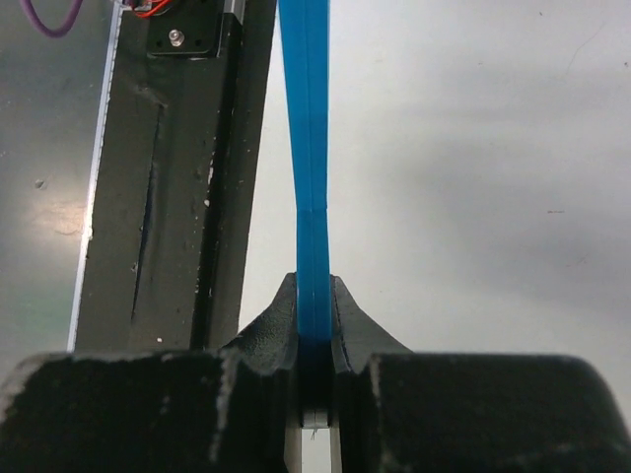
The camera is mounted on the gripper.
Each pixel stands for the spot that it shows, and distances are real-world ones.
Please give distance of the spot at pixel column 363, row 80 from the spot at pixel column 163, row 52. Reply in plain English.
Around 0.191 m.

How long would a straight line from the spot at pixel column 550, row 30 to the spot at pixel column 462, row 47 be? Reply in plain English.
0.063 m

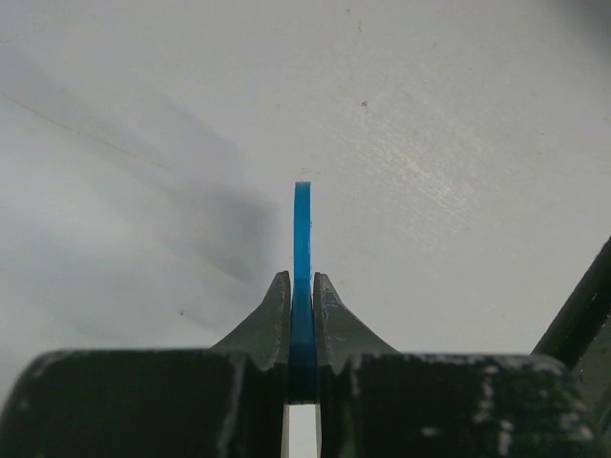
Please give distance of the spot at pixel column 366, row 72 from the spot at pixel column 246, row 51. Reply in plain English.
Around 0.093 m.

How long would a straight line from the spot at pixel column 413, row 328 to the spot at pixel column 71, row 162 be? Reply in plain English.
0.298 m

